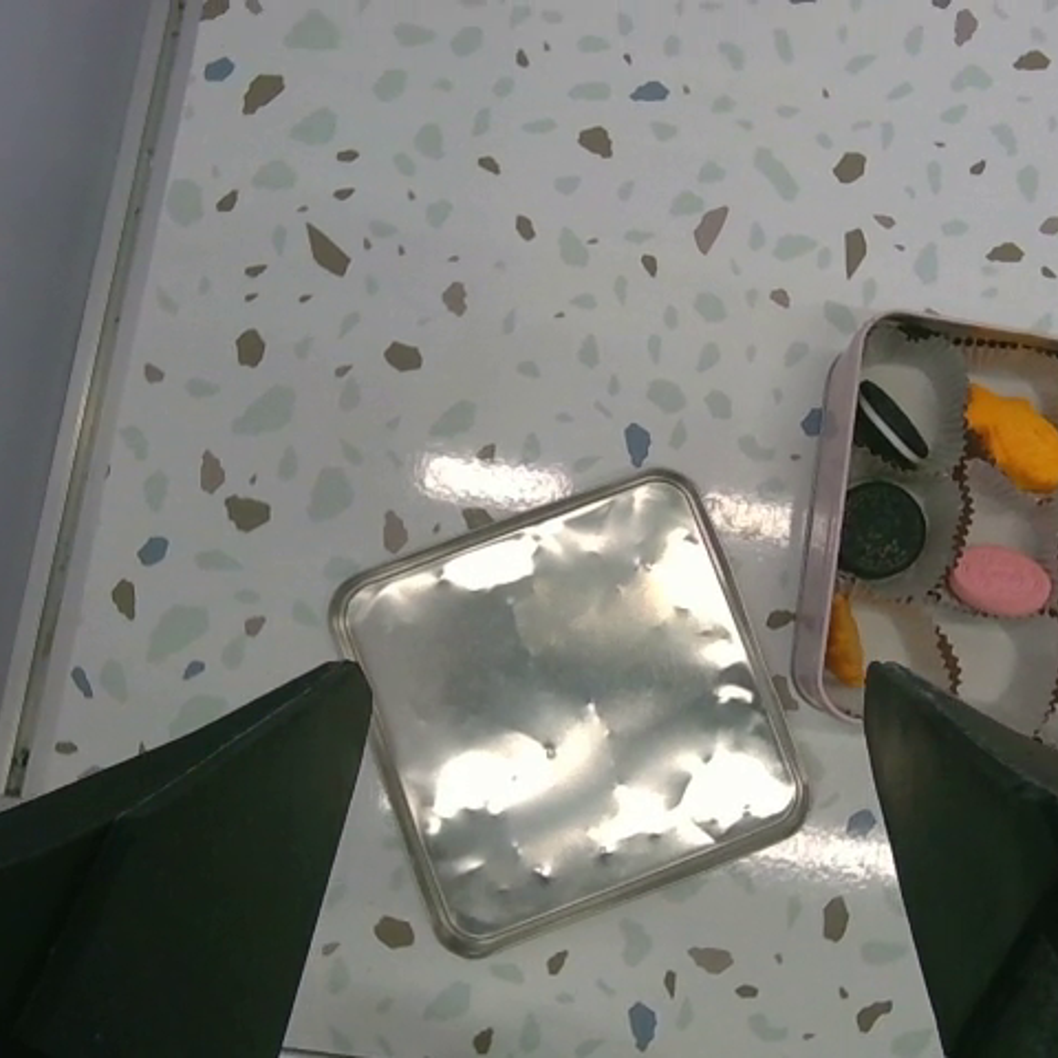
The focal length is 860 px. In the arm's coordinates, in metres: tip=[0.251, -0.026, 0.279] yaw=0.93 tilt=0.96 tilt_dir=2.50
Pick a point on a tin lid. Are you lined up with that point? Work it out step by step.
Tin lid: at (585, 739)
Spot straight below the gripper: (629, 652)
Gap right in the image ≈ -0.021 m
Gap up in the image ≈ -0.041 m
Image right, in the arm's axes = (cos(yaw), sin(yaw)) = (cos(0.93), sin(0.93)) = (0.598, 0.802)
Image up, in the arm's axes = (-sin(yaw), cos(yaw)) = (-0.802, 0.598)
Move = gap right × image right + gap up × image up = -0.021 × (0.598, 0.802) + (-0.041) × (-0.802, 0.598) = (0.020, -0.041) m
New position = tip + move = (0.251, -0.026) + (0.020, -0.041) = (0.271, -0.067) m
Distance to move = √(0.020² + (-0.041)²) = 0.046 m
Lined up (within 0.02 m)? 0.046 ≥ 0.02, so no
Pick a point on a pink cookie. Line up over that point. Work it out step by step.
Pink cookie: at (1001, 583)
Spot straight below the gripper: (629, 652)
Gap right in the image ≈ 0.168 m
Gap up in the image ≈ 0.032 m
Image right, in the arm's axes = (cos(yaw), sin(yaw)) = (cos(0.93), sin(0.93)) = (0.598, 0.802)
Image up, in the arm's axes = (-sin(yaw), cos(yaw)) = (-0.802, 0.598)
Move = gap right × image right + gap up × image up = 0.168 × (0.598, 0.802) + 0.032 × (-0.802, 0.598) = (0.075, 0.154) m
New position = tip + move = (0.251, -0.026) + (0.075, 0.154) = (0.326, 0.128) m
Distance to move = √(0.075² + 0.154²) = 0.171 m
Lined up before the move (within 0.02 m)? 0.171 ≥ 0.02, so no
